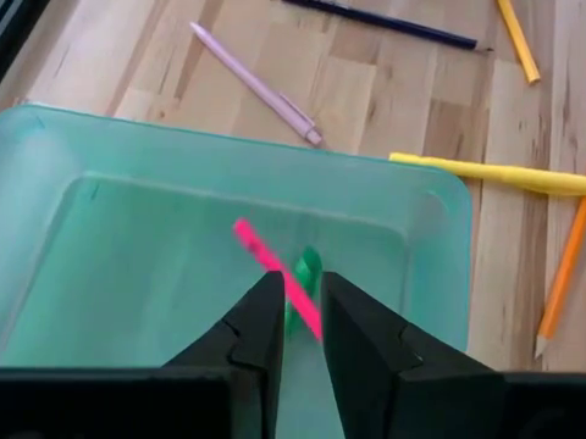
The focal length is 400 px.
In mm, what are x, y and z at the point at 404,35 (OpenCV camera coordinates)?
(88, -146, 319)

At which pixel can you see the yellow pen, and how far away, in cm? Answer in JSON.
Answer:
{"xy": [499, 177], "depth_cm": 26.7}

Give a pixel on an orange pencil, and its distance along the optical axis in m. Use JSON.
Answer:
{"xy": [575, 232], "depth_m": 0.264}

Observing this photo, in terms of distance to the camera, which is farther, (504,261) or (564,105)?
(564,105)

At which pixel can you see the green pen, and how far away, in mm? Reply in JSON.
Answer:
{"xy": [305, 271], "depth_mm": 236}

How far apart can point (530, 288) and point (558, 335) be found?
30 mm

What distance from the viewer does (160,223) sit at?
25.4 centimetres

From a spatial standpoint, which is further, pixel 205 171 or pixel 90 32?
pixel 90 32

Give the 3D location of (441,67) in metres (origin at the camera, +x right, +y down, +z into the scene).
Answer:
(0.113, -0.117, 0.310)

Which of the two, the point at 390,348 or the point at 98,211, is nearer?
the point at 390,348

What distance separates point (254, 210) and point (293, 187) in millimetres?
32

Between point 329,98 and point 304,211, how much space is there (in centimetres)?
9.3

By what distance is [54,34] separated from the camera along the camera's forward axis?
30.5 cm

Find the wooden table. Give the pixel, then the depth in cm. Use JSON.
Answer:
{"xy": [369, 84], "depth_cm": 30.1}

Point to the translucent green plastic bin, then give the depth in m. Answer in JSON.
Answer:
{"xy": [62, 145], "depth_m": 0.241}

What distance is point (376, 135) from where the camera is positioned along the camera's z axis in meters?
0.285

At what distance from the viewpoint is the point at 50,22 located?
309mm

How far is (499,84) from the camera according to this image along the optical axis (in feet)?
1.005

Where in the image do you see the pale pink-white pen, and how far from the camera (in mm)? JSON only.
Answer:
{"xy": [254, 83], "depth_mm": 294}

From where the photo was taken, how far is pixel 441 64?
311 mm

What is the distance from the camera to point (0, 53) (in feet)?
0.937

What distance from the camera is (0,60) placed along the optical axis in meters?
0.287

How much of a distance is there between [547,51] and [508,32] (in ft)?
0.109
